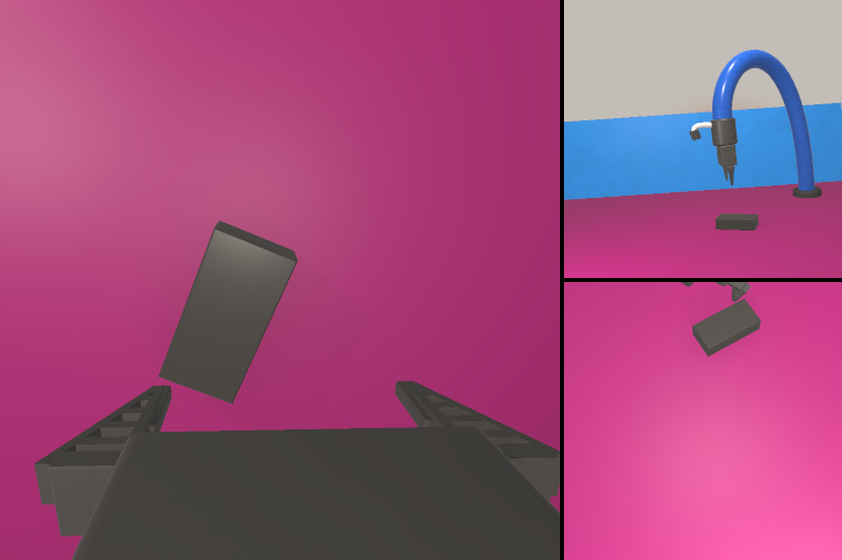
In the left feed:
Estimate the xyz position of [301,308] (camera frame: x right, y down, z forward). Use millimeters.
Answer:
(13, 19, 245)

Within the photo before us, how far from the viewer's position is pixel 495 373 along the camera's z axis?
26.5 cm

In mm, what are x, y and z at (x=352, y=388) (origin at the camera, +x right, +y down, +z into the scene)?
(49, 76, 264)

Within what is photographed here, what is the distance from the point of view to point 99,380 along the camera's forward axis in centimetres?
25.4

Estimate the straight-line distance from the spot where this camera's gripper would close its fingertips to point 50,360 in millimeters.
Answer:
198

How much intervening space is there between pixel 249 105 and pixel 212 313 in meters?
0.119

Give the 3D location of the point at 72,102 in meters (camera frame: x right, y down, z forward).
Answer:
(-0.118, -0.101, 0.203)

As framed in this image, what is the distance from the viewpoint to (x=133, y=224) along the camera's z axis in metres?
0.224

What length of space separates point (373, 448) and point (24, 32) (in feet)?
0.848

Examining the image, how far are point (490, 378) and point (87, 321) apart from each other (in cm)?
27.5

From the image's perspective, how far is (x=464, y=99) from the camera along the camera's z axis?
215 mm

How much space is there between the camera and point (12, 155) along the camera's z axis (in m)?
0.209

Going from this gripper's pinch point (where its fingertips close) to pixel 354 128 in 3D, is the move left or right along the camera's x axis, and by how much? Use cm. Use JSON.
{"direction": "right", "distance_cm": 4.0}

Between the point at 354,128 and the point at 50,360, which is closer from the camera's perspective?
the point at 354,128

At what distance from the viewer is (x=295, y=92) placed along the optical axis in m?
0.209

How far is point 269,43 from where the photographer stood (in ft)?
0.660

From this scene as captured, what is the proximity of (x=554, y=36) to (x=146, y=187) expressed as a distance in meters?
0.234

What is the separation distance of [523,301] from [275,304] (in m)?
0.161

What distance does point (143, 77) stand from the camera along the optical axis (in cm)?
20.2

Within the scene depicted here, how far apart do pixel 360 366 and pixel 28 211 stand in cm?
23.7

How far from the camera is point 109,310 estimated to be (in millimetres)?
240
